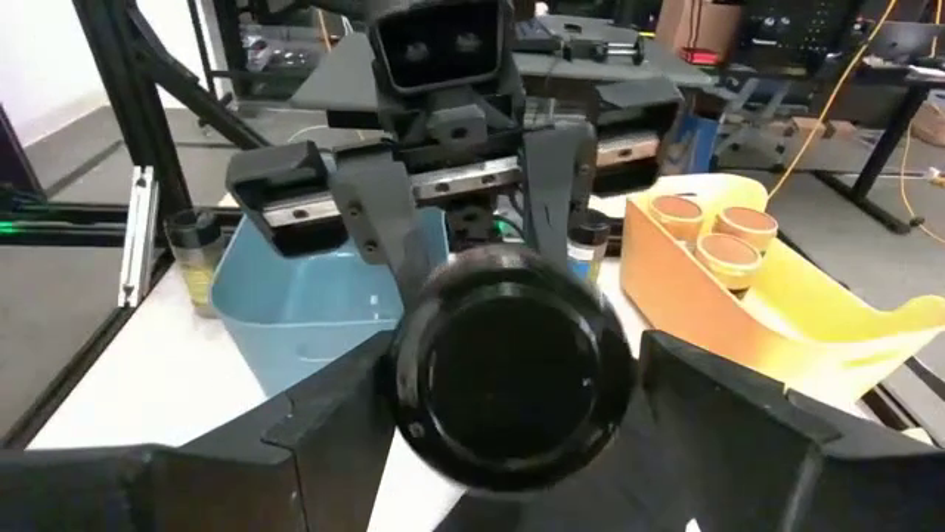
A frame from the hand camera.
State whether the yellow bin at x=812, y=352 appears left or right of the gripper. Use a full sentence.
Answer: From the hand's current position, the yellow bin at x=812, y=352 is to the right.
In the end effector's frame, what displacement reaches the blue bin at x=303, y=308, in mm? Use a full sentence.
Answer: The fingertips will meet the blue bin at x=303, y=308 after a gripper-frame move of 200mm to the left, 162mm down and 361mm forward.
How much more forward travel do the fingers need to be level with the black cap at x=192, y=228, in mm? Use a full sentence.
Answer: The forward distance from the fingertips along the tool axis to the black cap at x=192, y=228 is 326mm.
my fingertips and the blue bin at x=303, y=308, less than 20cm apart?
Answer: No.
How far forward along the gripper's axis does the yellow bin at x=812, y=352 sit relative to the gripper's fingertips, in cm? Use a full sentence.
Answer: To be level with the yellow bin at x=812, y=352, the gripper must still advance 20.4cm.
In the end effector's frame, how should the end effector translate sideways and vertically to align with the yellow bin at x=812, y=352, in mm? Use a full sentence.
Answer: In the gripper's own frame, pointing the fingers straight at the yellow bin at x=812, y=352 calls for a shift of 227mm to the right and 123mm down.
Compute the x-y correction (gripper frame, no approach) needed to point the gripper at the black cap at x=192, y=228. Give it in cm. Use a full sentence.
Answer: The alignment correction needed for the black cap at x=192, y=228 in gripper coordinates is 27.8cm to the left and 6.5cm down.
